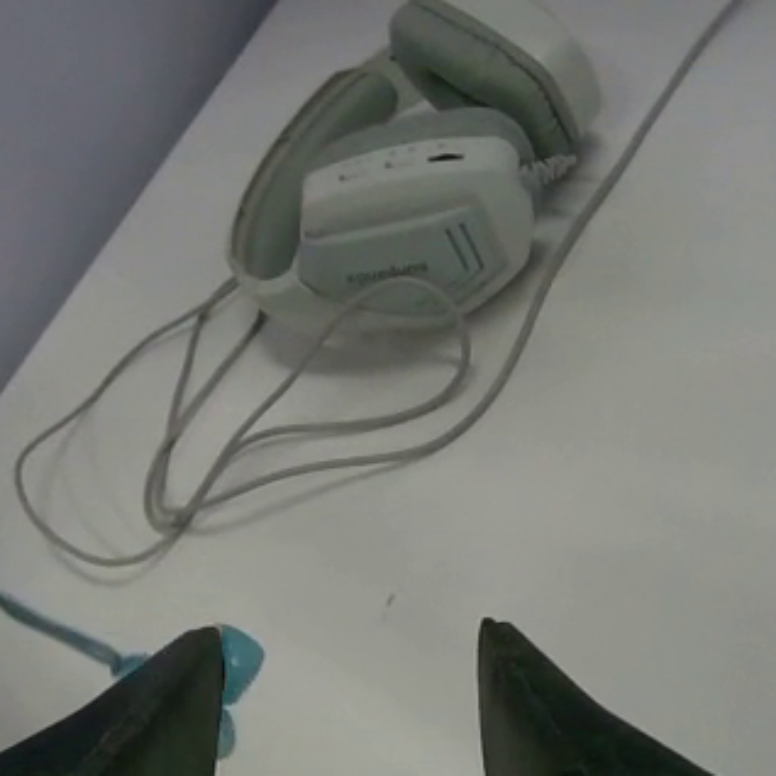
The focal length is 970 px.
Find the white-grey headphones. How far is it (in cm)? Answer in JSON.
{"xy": [364, 196], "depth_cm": 40.1}
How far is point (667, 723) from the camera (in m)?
0.32
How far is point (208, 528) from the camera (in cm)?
49.4
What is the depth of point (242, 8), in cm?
82.1
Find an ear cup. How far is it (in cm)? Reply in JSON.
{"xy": [457, 62], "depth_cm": 42.1}
